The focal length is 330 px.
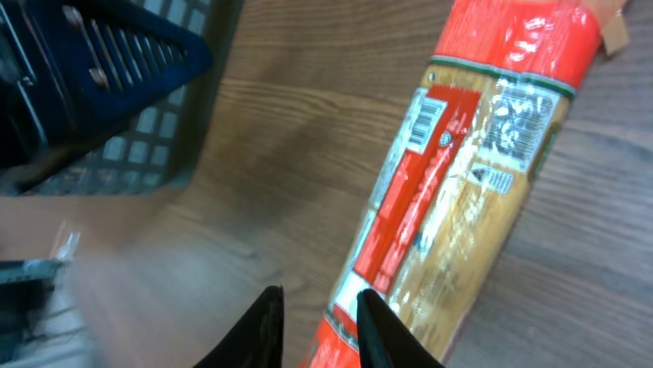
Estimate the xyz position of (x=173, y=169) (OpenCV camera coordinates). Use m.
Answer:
(-0.166, -0.015, 0.367)

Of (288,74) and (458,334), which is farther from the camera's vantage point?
(288,74)

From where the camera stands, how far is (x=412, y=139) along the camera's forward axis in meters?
0.20

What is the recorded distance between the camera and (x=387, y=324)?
0.07m

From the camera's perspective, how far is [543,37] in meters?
0.17

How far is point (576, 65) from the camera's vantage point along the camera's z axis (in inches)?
6.62

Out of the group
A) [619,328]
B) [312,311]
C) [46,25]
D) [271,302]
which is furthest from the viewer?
[312,311]

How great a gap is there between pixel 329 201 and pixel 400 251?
0.09 metres

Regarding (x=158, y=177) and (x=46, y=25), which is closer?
(x=46, y=25)

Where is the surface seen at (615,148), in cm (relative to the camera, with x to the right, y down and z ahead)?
(15.2, -1.8, 17.0)

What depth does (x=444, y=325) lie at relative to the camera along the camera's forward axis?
18.6 centimetres

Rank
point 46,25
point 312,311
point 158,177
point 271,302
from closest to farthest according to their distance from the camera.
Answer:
point 271,302
point 46,25
point 312,311
point 158,177

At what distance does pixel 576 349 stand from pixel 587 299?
0.086 feet

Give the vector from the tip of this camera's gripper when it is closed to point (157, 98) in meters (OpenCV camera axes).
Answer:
(-0.068, -0.069, 0.040)

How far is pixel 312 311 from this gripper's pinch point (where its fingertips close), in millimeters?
189

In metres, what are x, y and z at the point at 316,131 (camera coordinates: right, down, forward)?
(-0.006, -0.045, 0.292)

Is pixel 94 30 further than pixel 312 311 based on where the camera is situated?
No

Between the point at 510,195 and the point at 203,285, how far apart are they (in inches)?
12.29

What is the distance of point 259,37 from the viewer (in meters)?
0.36

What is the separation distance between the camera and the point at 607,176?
6.72 inches

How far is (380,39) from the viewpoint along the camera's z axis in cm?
26.6

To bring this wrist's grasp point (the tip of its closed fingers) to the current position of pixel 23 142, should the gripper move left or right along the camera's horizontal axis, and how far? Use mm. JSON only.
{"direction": "left", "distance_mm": 99}

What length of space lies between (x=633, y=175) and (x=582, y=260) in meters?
0.05

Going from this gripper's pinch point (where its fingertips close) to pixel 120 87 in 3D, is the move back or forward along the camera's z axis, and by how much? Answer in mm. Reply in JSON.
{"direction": "forward", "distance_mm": 27}

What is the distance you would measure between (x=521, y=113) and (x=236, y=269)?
0.28 metres

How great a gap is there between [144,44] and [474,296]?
0.21 metres

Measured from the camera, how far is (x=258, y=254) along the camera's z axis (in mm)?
315
